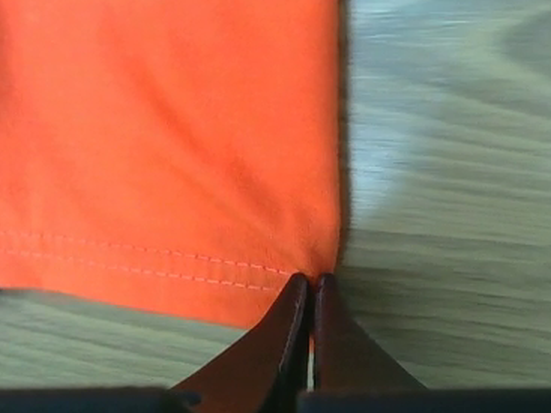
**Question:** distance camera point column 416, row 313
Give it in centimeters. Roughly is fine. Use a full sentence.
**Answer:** Looking through the camera, point column 416, row 313 is about 14 cm away.

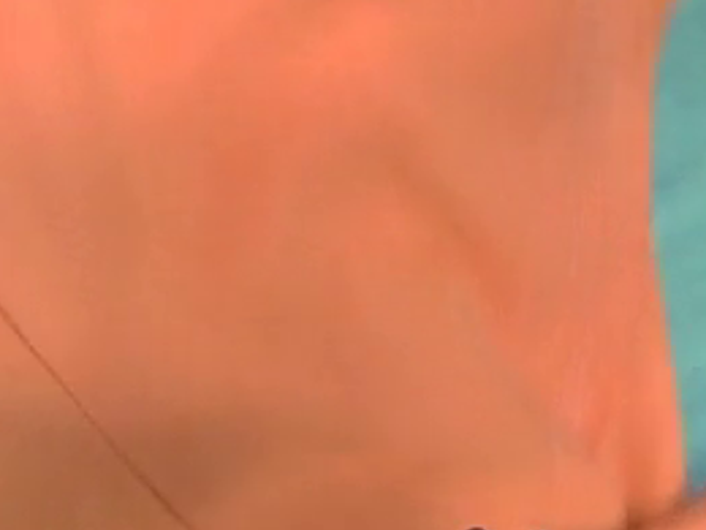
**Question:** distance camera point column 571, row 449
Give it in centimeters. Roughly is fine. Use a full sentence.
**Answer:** Looking through the camera, point column 571, row 449 is about 24 cm away.

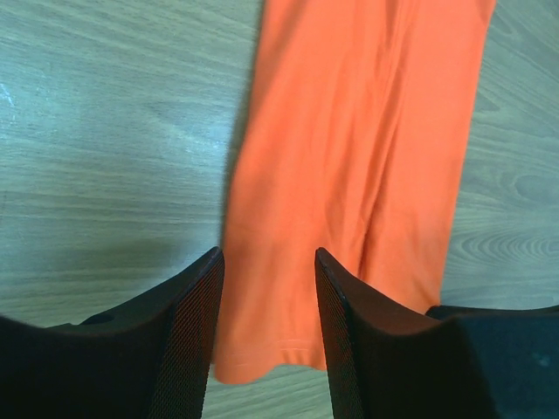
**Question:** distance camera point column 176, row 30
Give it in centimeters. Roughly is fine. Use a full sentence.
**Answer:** Looking through the camera, point column 176, row 30 is about 16 cm away.

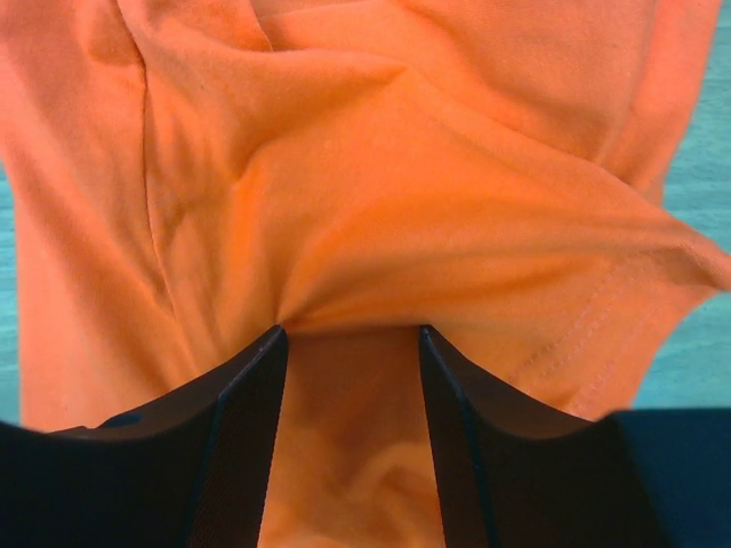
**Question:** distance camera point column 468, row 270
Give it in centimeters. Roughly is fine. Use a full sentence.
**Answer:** Looking through the camera, point column 468, row 270 is about 14 cm away.

